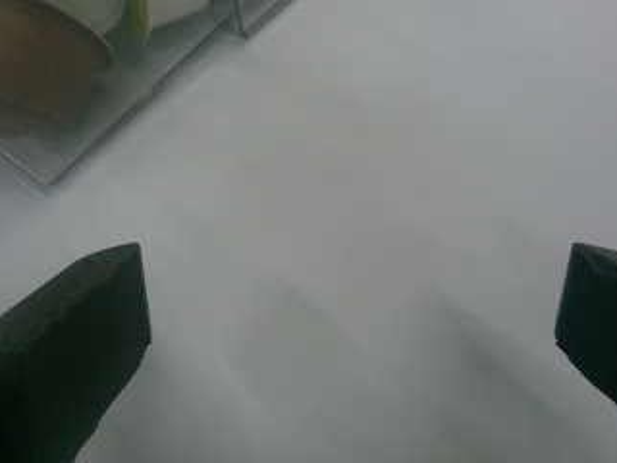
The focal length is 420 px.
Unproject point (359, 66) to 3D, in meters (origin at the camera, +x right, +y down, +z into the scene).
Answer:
(0.020, -0.065, 0.166)

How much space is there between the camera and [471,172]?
0.14 m

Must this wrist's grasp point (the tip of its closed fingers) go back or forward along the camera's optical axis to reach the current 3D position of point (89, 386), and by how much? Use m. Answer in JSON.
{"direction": "back", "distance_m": 0.044}

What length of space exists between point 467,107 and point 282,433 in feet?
0.42

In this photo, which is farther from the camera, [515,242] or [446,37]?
[446,37]

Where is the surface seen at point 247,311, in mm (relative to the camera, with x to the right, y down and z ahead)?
(-18, 23, 123)

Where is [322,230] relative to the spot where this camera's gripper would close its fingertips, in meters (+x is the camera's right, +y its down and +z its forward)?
(-0.006, -0.007, 0.022)

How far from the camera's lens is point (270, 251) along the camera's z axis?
0.13 metres

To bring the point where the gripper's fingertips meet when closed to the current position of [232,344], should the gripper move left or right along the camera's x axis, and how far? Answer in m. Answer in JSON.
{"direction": "left", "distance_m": 0.032}

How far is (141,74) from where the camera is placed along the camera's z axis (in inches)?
6.09

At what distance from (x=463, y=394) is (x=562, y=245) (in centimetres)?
5.8

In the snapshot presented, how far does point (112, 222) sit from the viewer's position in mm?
137

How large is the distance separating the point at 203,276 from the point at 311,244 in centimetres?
3.5

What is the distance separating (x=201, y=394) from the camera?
4.45 inches

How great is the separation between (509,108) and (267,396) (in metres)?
0.13

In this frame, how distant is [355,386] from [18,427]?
0.08m

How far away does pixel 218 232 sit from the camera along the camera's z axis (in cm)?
13.5

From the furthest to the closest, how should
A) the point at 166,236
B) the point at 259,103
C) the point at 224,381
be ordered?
the point at 259,103 → the point at 166,236 → the point at 224,381

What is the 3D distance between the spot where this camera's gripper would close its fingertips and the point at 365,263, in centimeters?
1.9

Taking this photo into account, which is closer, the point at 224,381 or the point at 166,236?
the point at 224,381

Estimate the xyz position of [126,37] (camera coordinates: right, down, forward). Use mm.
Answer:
(-62, -66, 142)

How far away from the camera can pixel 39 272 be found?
130 millimetres

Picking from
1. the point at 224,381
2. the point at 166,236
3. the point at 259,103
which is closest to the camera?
the point at 224,381

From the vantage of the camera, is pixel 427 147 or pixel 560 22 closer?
pixel 427 147

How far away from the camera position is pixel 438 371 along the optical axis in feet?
0.38

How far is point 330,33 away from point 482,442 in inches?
6.16

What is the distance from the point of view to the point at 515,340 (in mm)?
118
